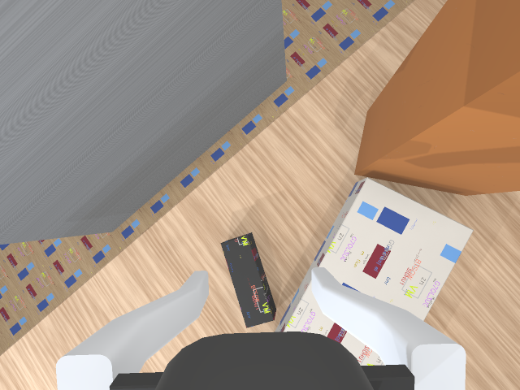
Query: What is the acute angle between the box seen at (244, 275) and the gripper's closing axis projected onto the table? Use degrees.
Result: 73
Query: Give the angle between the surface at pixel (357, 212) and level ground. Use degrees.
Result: 0
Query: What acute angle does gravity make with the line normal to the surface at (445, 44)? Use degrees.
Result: 90
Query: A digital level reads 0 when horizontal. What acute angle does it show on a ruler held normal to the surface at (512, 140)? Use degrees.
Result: 0
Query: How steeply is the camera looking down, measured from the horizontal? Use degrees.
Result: 81
